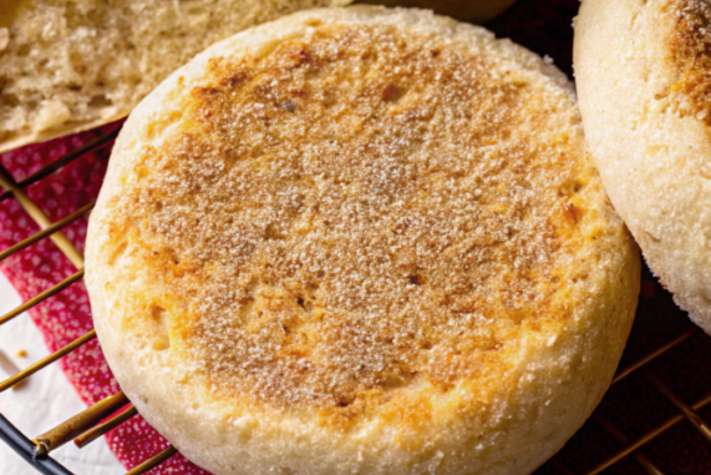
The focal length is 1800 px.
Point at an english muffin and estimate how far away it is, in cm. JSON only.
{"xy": [361, 266], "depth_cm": 28.6}
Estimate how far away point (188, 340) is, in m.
0.279
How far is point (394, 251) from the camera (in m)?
0.287
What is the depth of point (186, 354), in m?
0.279
